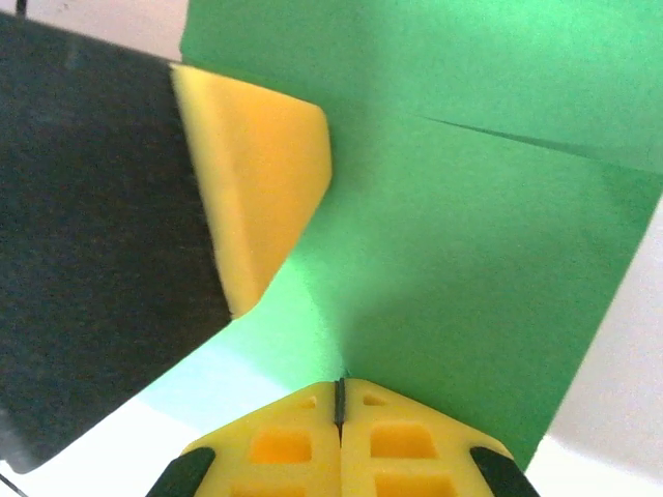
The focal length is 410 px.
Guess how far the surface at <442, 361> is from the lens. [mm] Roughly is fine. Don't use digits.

Eighty-five millimetres

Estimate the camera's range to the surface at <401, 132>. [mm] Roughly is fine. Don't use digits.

Eighty millimetres

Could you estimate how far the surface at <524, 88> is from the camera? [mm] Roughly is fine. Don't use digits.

Seventy-two millimetres

